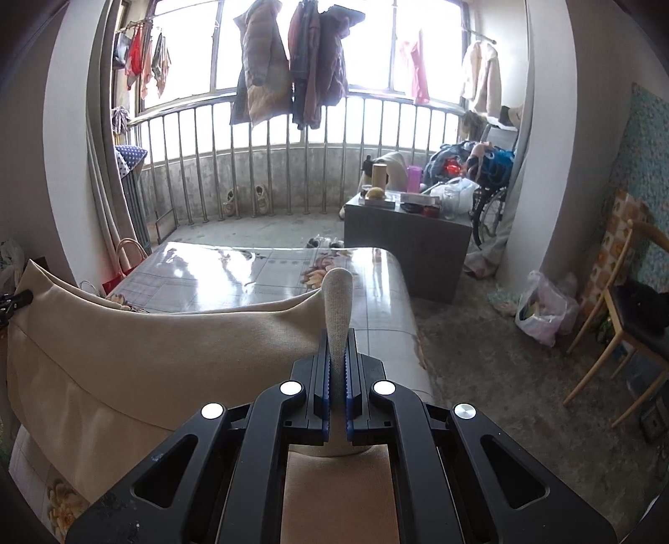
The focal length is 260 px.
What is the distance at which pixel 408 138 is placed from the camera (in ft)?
6.244

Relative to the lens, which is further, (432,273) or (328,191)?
(328,191)

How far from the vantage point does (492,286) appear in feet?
4.207

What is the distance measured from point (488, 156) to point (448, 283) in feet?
2.707

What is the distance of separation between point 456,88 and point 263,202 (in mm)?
2072

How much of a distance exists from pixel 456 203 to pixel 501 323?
60.1cm

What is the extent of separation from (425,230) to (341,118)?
51.59 inches

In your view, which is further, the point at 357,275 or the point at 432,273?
the point at 432,273

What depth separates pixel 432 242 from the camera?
1.031 m

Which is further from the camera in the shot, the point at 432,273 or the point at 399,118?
the point at 399,118

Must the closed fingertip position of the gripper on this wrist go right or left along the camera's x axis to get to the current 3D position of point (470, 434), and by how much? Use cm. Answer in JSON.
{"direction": "right", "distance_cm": 3.2}

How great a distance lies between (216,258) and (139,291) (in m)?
0.191

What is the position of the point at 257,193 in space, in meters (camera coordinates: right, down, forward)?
(-0.690, -0.670, 1.969)

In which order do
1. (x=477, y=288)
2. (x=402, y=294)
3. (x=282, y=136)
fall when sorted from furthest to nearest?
1. (x=282, y=136)
2. (x=477, y=288)
3. (x=402, y=294)

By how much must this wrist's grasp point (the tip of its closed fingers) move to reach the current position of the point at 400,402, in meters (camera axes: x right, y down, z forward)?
(0.016, 0.000, -0.063)

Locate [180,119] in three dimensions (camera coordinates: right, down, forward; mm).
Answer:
(-1274, -1228, 1461)

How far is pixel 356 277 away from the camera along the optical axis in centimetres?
46.7

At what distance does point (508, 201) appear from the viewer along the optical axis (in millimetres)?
1257

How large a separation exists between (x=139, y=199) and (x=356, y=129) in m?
1.655

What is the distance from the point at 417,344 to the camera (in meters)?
0.349

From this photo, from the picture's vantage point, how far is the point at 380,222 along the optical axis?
1064 mm

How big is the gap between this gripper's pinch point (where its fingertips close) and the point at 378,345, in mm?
215

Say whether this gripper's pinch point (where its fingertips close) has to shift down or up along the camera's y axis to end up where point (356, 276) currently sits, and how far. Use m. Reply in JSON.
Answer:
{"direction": "up", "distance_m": 0.035}

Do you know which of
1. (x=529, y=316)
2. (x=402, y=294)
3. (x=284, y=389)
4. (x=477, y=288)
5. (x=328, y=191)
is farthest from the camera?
(x=328, y=191)

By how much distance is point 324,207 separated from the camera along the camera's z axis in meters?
2.139

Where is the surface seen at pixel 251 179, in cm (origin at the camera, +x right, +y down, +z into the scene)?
(-73.3, -77.7, 189.2)

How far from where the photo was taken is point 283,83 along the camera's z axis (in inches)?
42.28
